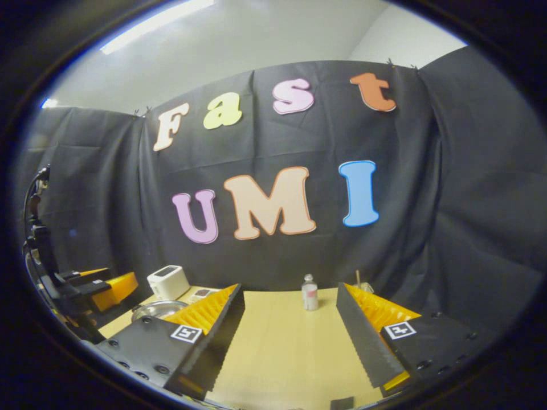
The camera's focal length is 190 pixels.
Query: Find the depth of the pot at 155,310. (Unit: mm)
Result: The depth of the pot at 155,310 is 534 millimeters.
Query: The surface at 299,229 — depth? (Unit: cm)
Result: Along the camera's viewing axis, the surface at 299,229 is 78.5 centimeters out.
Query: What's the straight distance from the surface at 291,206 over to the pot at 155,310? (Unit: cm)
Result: Measured in 3D, the distance from the surface at 291,206 to the pot at 155,310 is 82.0 centimeters.
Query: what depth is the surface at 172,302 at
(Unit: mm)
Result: From where the picture was taken, the surface at 172,302 is about 579 millimeters away.
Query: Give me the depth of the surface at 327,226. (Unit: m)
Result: The camera sees the surface at 327,226 at a depth of 0.771 meters.
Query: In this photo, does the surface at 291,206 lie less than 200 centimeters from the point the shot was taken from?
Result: yep
